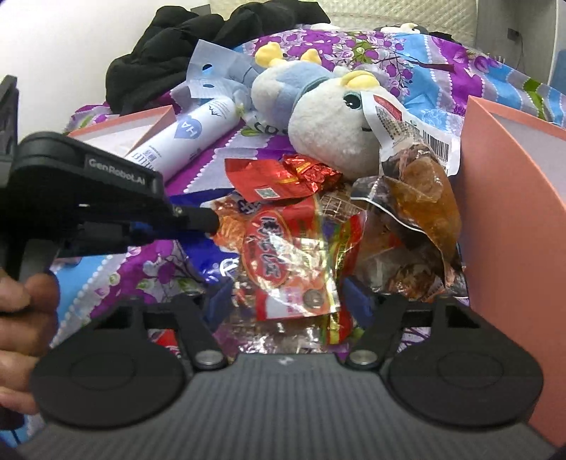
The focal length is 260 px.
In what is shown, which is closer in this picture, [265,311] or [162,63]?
[265,311]

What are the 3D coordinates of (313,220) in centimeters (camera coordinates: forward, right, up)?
(18.2, 1.8, -0.2)

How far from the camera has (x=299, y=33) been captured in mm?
456

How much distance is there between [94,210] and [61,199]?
22 millimetres

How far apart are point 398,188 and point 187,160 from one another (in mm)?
277

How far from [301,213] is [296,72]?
204mm

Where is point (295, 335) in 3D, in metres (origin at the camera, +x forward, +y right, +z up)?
(0.147, 0.005, -0.071)

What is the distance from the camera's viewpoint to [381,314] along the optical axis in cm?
7.6

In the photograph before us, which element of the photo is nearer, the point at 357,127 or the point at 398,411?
the point at 398,411

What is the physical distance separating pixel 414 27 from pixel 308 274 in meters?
1.483

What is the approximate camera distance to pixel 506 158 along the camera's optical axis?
5.14 inches

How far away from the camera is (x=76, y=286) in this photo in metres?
0.195

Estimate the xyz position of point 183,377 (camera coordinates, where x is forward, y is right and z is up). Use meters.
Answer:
(0.047, -0.023, -0.035)

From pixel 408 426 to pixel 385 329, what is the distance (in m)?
0.036

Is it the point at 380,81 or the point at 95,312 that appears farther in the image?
the point at 380,81

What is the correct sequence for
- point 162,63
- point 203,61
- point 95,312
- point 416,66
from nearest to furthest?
1. point 95,312
2. point 203,61
3. point 416,66
4. point 162,63

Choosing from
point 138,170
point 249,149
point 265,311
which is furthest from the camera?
point 249,149

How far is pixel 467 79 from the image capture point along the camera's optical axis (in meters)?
0.398

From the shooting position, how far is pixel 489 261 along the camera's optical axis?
0.482ft

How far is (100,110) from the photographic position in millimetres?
589

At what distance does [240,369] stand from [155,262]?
0.198m

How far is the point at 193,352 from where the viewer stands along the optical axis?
0.187 ft

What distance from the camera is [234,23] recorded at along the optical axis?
1.610ft
